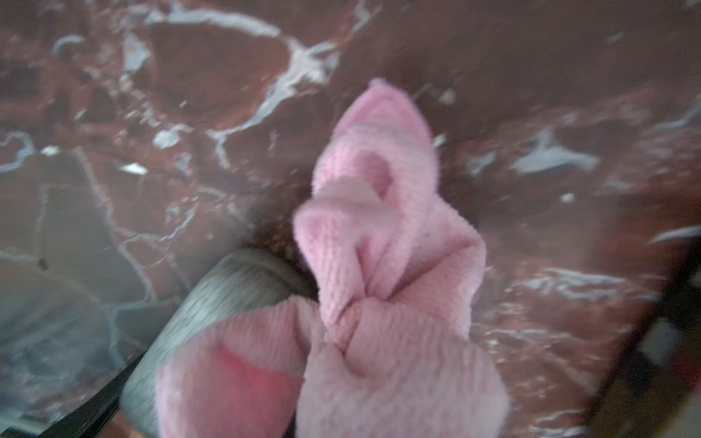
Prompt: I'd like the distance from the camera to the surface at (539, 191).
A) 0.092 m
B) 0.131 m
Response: A

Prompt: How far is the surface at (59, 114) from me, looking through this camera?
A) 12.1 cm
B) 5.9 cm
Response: A

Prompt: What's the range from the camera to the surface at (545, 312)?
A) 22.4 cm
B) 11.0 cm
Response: B

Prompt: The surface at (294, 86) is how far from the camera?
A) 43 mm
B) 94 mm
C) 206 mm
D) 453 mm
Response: B

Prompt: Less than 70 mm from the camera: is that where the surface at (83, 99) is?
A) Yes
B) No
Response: B

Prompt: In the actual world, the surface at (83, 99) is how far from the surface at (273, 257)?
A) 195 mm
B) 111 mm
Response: B

